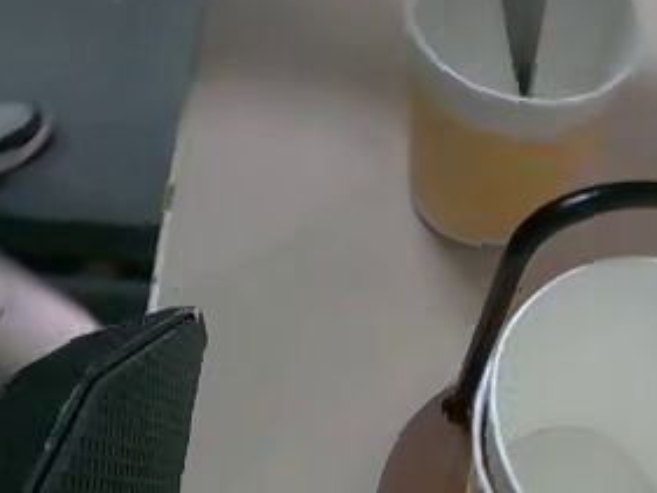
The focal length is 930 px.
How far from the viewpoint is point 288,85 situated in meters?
0.363

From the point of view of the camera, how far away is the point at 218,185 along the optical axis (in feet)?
1.107

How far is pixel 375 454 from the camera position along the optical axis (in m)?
0.286

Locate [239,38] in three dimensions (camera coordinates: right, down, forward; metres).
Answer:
(-0.035, -0.083, 0.375)

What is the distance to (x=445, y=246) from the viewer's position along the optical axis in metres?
0.326

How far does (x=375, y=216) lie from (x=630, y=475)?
126mm

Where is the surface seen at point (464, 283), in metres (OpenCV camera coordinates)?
(0.047, 0.013, 0.318)

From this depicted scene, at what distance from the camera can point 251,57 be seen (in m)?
0.370

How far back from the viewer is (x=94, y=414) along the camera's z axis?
75 millimetres

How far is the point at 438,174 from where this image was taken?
0.979ft

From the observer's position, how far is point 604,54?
277 millimetres

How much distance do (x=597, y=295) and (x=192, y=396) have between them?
0.417 ft

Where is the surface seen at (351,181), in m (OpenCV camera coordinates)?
(0.009, -0.024, 0.339)

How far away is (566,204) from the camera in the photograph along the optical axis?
196 millimetres

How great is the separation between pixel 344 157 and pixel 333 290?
2.22 inches

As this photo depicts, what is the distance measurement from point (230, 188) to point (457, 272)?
0.284 ft
